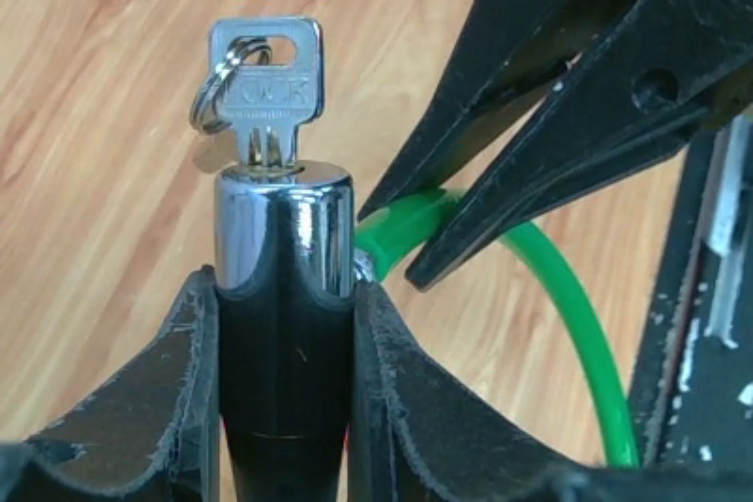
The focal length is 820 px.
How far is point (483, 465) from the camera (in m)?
0.070
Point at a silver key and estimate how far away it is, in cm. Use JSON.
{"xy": [273, 96], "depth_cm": 12.2}
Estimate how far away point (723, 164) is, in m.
0.496
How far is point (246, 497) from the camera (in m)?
0.133
